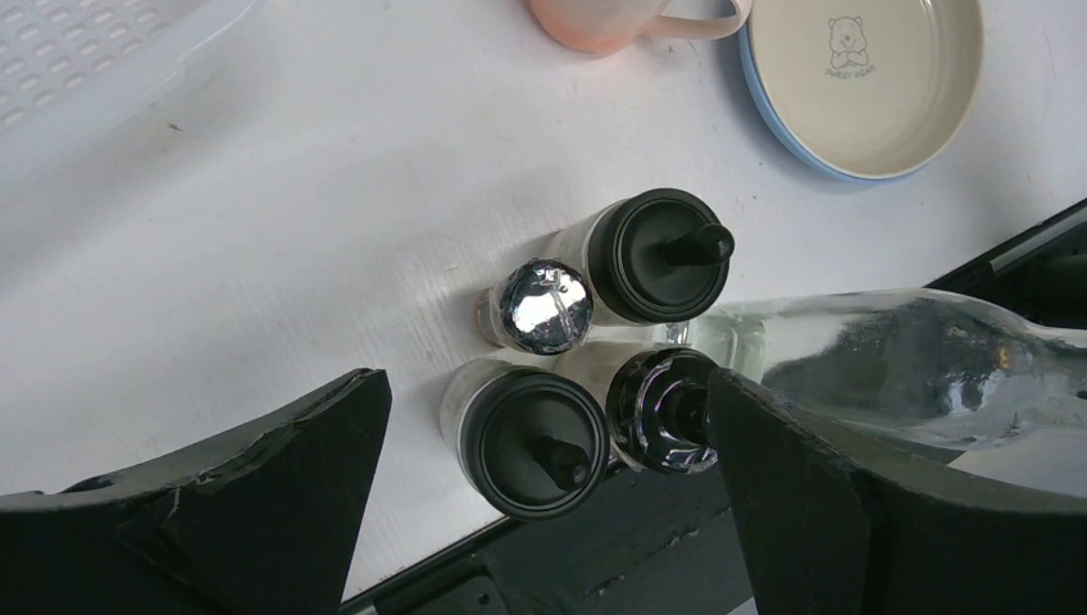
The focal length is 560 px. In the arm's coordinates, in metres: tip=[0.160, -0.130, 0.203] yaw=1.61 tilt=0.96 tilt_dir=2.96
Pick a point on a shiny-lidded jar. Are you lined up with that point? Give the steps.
Shiny-lidded jar: at (646, 378)
Spot straight below the gripper: (452, 357)
Error right in the picture ~ 0.069 m
Error up in the picture ~ -0.006 m
Picture right, in the arm's axes = (cos(yaw), sin(yaw)) = (cos(1.61), sin(1.61)) = (-0.039, 0.999)
Picture up, in the arm's axes = (-sin(yaw), cos(yaw)) = (-0.999, -0.039)
Move = error right * picture right + error up * picture up = 0.069 * (-0.039, 0.999) + (-0.006) * (-0.999, -0.039) = (0.003, 0.069) m
Target = tip + move = (0.160, -0.130) + (0.003, 0.069) = (0.163, -0.061) m
Distance to move = sqrt(0.003**2 + 0.069**2) = 0.069 m
Lined up (within 0.02 m)? 0.069 >= 0.02, so no
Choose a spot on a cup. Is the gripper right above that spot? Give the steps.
Cup: at (594, 26)
Spot straight below the gripper: (452, 357)
Error right in the picture ~ 0.073 m
Error up in the picture ~ 0.192 m
Picture right, in the arm's axes = (cos(yaw), sin(yaw)) = (cos(1.61), sin(1.61)) = (-0.039, 0.999)
Picture up, in the arm's axes = (-sin(yaw), cos(yaw)) = (-0.999, -0.039)
Move = error right * picture right + error up * picture up = 0.073 * (-0.039, 0.999) + 0.192 * (-0.999, -0.039) = (-0.195, 0.065) m
Target = tip + move = (0.160, -0.130) + (-0.195, 0.065) = (-0.035, -0.065) m
Distance to move = sqrt((-0.195)**2 + 0.065**2) = 0.206 m
Lined up (within 0.02 m)? 0.206 >= 0.02, so no
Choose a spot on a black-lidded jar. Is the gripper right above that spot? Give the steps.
Black-lidded jar: at (650, 246)
Spot straight below the gripper: (452, 357)
Error right in the picture ~ 0.070 m
Error up in the picture ~ 0.052 m
Picture right, in the arm's axes = (cos(yaw), sin(yaw)) = (cos(1.61), sin(1.61)) = (-0.039, 0.999)
Picture up, in the arm's axes = (-sin(yaw), cos(yaw)) = (-0.999, -0.039)
Move = error right * picture right + error up * picture up = 0.070 * (-0.039, 0.999) + 0.052 * (-0.999, -0.039) = (-0.055, 0.068) m
Target = tip + move = (0.160, -0.130) + (-0.055, 0.068) = (0.105, -0.062) m
Distance to move = sqrt((-0.055)**2 + 0.068**2) = 0.087 m
Lined up (within 0.02 m)? 0.087 >= 0.02, so no
